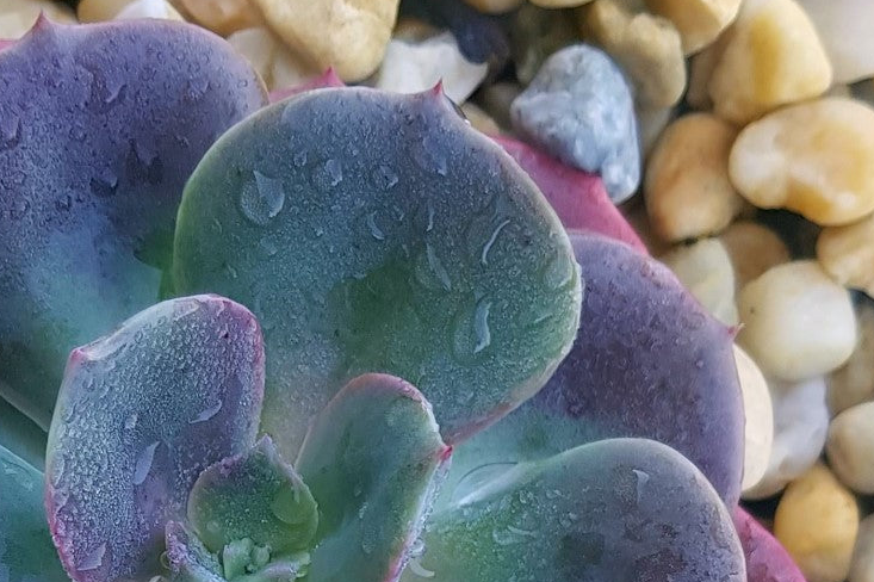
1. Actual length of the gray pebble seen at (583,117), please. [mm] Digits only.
19
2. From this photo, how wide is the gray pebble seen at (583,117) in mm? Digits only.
13
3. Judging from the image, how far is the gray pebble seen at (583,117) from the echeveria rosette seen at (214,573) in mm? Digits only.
78
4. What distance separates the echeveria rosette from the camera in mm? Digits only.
216
